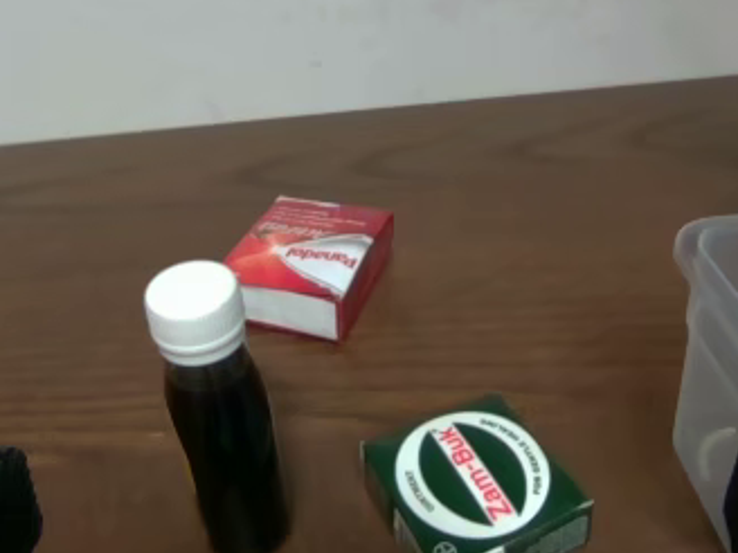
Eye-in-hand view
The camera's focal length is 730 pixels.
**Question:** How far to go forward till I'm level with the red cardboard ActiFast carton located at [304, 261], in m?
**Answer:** Something like 0.254 metres.

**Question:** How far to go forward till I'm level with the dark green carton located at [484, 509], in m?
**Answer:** Something like 0.111 metres.

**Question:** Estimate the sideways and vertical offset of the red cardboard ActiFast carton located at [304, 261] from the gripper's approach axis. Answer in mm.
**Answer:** Shift 30 millimetres left and 110 millimetres down.

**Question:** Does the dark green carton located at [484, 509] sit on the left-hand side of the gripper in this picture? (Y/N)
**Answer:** N.

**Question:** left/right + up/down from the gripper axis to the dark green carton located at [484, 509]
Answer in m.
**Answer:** Move the gripper 0.042 metres right and 0.127 metres down.

